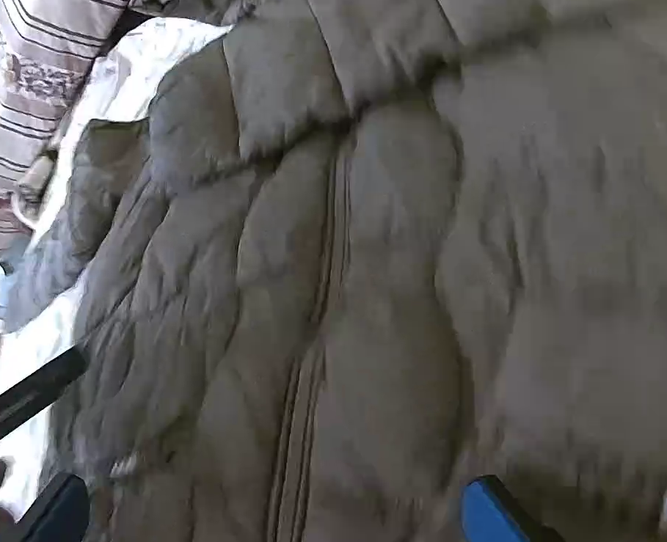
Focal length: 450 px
Prompt: How distant is the point at (78, 265) from the grey puffer coat at (430, 251) (inches)? A rough figure will do. Tell me briefly.
Response: Looks like 15 in.

Prompt: From where this photo was taken, how far away is the point at (553, 304) (inches)? A rough figure will do. Tell me briefly.
Response: About 5 in from the camera.

Prompt: farther from camera: the grey puffer coat at (430, 251) or the point at (83, 226)? Tell me briefly.
Response: The point at (83, 226), I'd say.

Prompt: Does the camera see the point at (392, 526) at a greater distance than the point at (81, 163)? (Y/N)
Response: N

